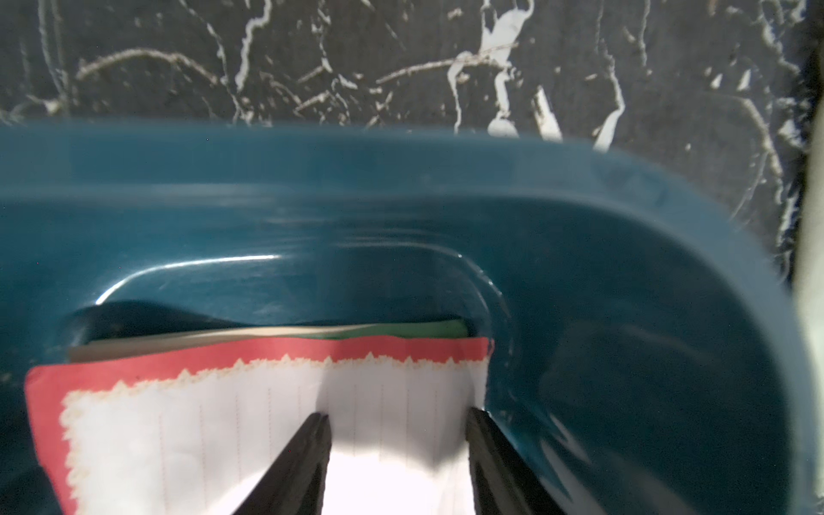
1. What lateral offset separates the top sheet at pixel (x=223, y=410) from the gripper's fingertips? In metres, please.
left 0.048
